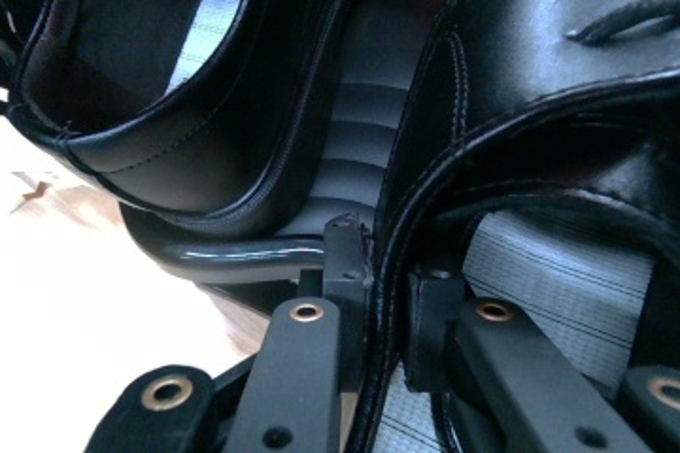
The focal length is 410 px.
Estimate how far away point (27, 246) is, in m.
0.33
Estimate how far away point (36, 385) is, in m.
0.27
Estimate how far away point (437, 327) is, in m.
0.08
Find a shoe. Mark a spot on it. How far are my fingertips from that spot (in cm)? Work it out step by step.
Where the fingertips would meet: pixel (375, 250), depth ≈ 11.2 cm
Shoe: pixel (172, 95), depth ≈ 11.2 cm
Ahead = object depth - fingertip depth = 11.2 - 11.2 = 0.0 cm
Right of the fingertips ≈ -5.5 cm
Down from the fingertips ≈ -4.2 cm
Total distance = √(ahead² + right² + down²) = √(0.0² + (-5.5)² + (-4.2)²) = 6.9 cm
